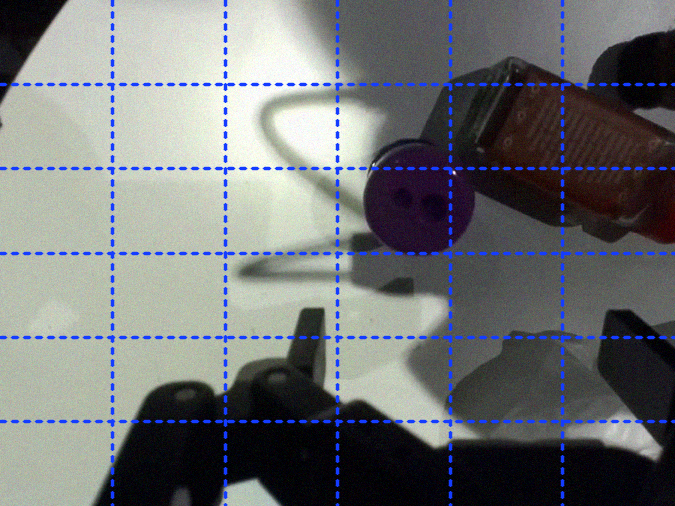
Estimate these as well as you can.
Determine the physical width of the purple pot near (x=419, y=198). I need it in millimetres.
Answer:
45
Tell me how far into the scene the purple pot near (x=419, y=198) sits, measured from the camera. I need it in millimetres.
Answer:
205
